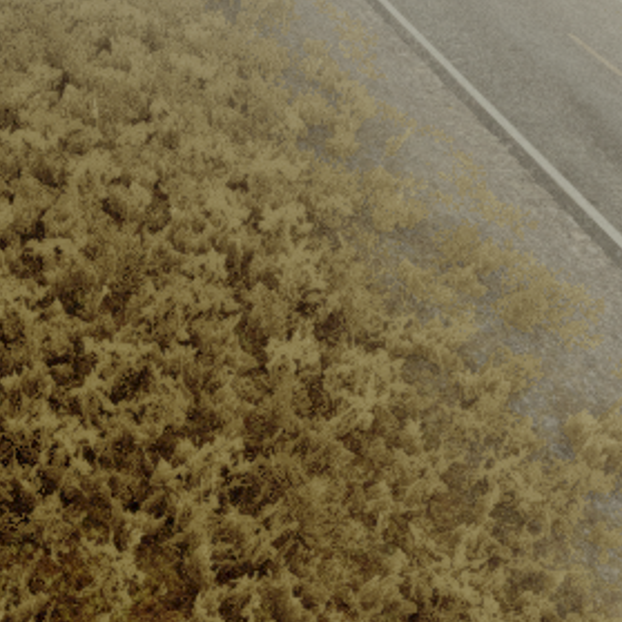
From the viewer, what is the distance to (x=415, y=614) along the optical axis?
563 centimetres

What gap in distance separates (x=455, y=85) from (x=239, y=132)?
14.0ft

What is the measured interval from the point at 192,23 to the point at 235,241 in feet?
15.1

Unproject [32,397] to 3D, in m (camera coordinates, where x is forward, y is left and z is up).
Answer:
(5.34, 2.14, -0.65)

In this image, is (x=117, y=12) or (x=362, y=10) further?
(x=362, y=10)

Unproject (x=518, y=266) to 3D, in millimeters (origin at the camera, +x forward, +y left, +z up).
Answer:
(8451, -2305, 562)

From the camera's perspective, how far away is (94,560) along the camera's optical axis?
16.6 ft

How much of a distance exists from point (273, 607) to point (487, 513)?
188cm

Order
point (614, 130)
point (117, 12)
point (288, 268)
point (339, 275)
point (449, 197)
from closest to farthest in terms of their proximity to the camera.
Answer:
point (288, 268) < point (339, 275) < point (449, 197) < point (117, 12) < point (614, 130)

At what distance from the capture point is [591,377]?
772cm

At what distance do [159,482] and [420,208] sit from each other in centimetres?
444

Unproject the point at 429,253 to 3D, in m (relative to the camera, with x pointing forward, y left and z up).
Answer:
(8.33, -1.30, 0.71)

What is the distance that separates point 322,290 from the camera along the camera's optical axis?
7618 mm

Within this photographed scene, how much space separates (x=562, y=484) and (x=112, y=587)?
3759 mm

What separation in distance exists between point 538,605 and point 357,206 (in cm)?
445

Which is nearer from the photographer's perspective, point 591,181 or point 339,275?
point 339,275

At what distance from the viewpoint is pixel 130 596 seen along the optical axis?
500cm

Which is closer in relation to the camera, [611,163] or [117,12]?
[117,12]

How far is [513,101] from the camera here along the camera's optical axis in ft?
37.3

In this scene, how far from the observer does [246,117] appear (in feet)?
30.9

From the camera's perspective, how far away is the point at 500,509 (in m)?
6.37

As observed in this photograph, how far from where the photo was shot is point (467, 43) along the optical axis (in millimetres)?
12458

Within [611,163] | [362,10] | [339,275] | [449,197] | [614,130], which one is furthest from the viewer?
[362,10]
